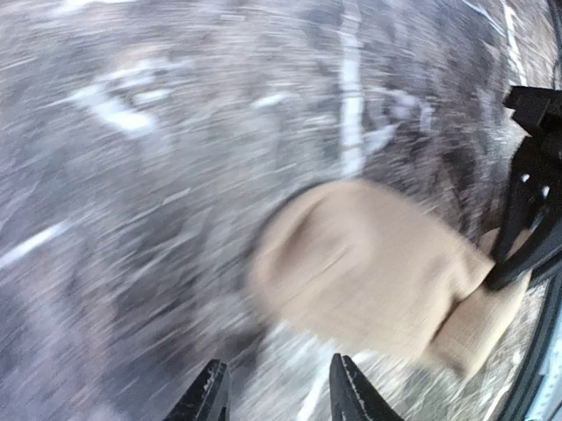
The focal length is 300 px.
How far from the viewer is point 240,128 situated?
0.120m

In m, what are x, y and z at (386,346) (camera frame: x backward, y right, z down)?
(-0.131, 0.055, 0.066)

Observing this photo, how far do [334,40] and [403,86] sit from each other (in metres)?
0.044

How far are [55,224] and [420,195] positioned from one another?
16.9cm

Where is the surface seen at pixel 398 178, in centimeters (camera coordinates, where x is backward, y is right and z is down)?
(-13.7, 6.0, -1.6)

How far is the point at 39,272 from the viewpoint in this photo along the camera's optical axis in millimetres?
99

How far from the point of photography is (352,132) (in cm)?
13.2

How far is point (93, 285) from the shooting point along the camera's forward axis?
10.5cm

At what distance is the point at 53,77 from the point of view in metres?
0.101

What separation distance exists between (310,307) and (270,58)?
0.112 meters

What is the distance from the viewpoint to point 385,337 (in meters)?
0.130

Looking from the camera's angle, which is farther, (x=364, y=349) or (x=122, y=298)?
(x=364, y=349)

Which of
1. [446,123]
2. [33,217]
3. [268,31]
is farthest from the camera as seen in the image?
[446,123]

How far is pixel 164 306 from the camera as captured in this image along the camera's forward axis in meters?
0.112

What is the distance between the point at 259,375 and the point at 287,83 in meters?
0.130

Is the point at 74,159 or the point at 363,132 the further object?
the point at 363,132

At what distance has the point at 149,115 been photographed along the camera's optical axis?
0.112 metres

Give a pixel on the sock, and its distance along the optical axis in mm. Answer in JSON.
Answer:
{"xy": [369, 272], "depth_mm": 131}
